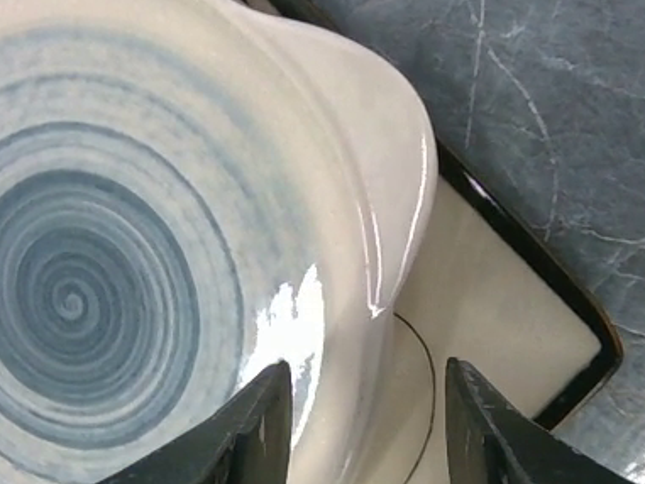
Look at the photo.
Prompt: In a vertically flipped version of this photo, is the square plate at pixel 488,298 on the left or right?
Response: Right.

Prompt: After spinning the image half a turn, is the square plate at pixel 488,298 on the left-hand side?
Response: Yes.

